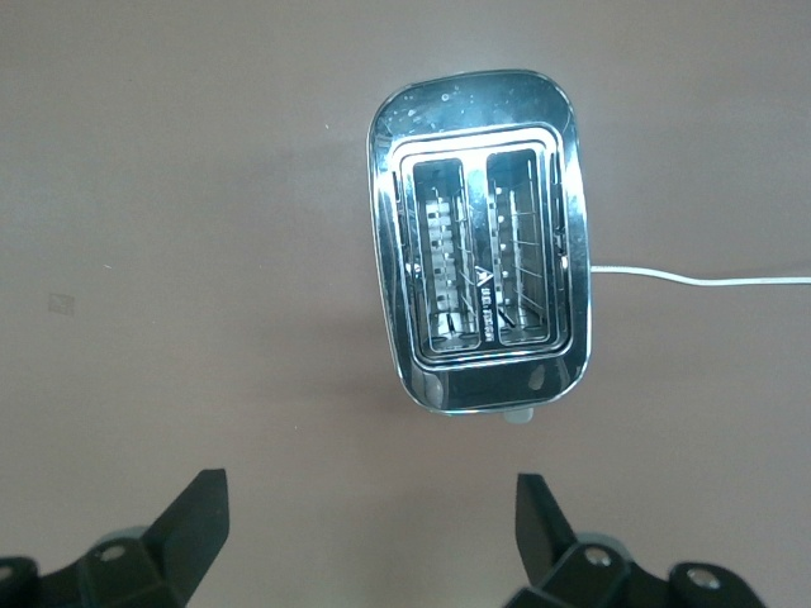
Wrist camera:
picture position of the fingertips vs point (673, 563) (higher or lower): higher
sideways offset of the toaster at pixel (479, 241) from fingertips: right by 65 mm
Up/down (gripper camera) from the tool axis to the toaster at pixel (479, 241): up
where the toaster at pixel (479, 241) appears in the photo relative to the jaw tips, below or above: above
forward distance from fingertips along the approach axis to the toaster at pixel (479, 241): 210 mm
